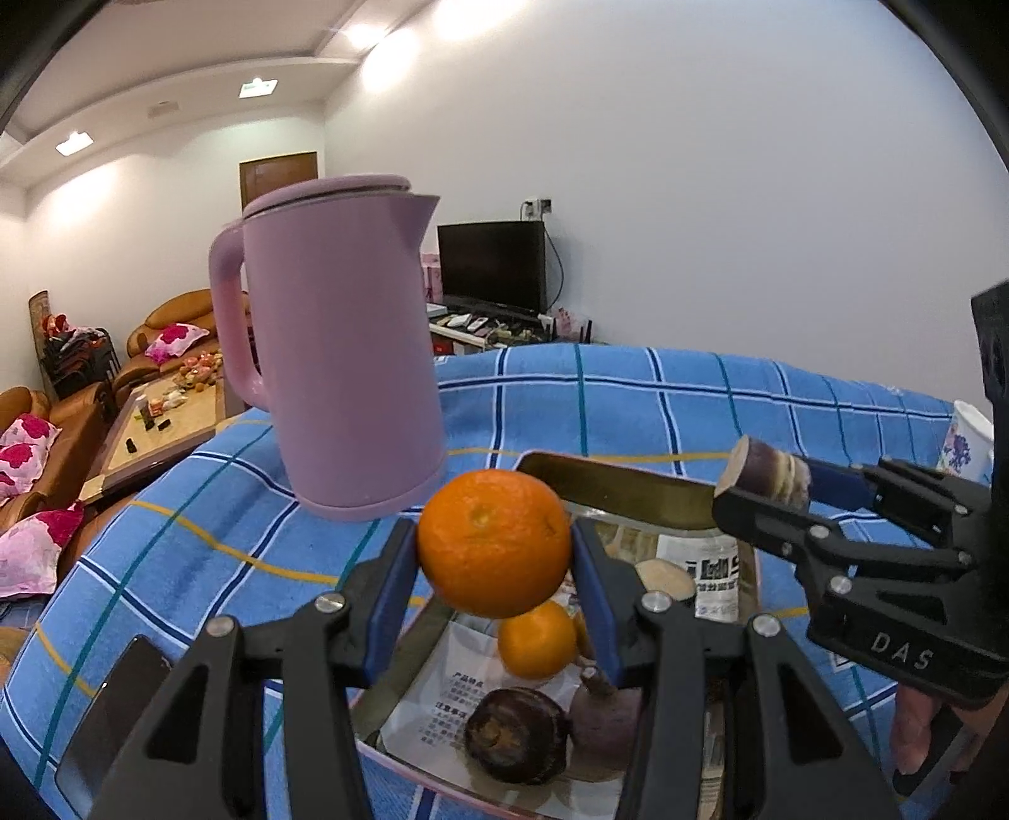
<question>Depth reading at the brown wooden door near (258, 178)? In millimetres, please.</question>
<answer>~2764mm.</answer>
